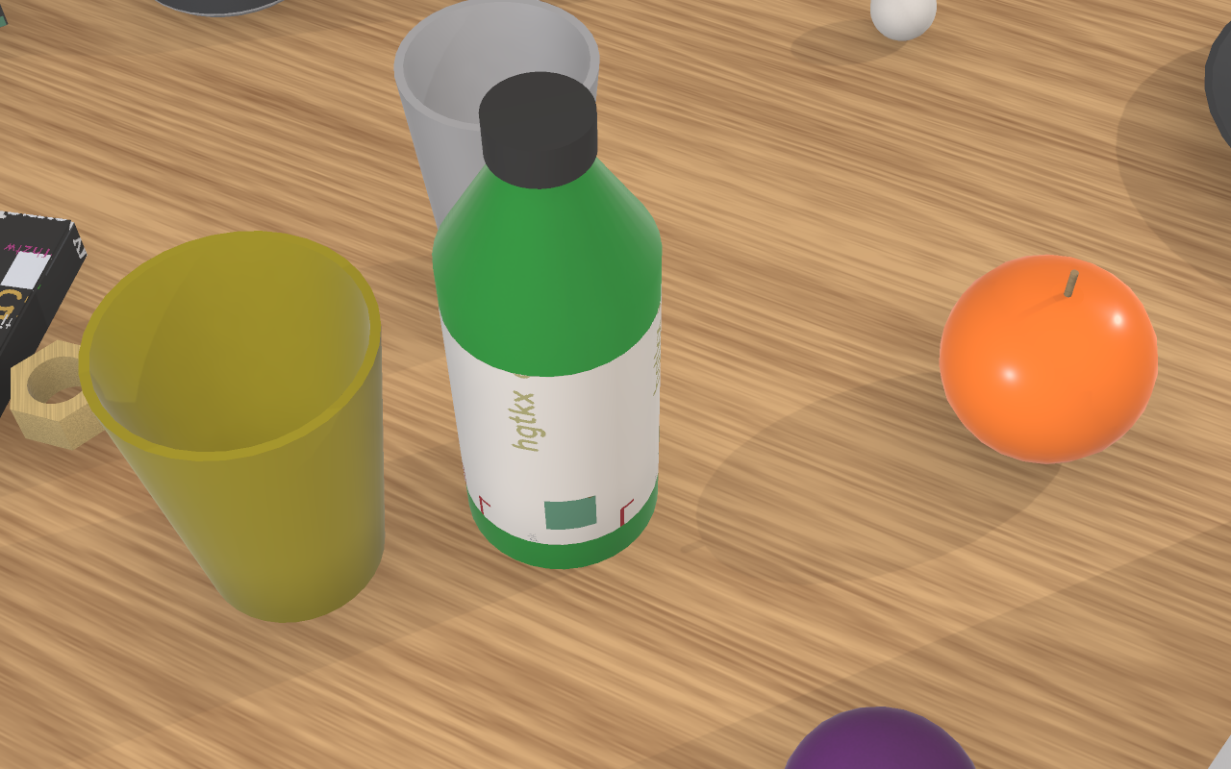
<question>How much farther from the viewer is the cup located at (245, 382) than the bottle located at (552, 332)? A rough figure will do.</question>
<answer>about 8 centimeters</answer>
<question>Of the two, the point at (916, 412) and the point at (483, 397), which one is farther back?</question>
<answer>the point at (916, 412)</answer>
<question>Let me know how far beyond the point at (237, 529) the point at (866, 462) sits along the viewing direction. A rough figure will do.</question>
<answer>about 9 centimeters</answer>
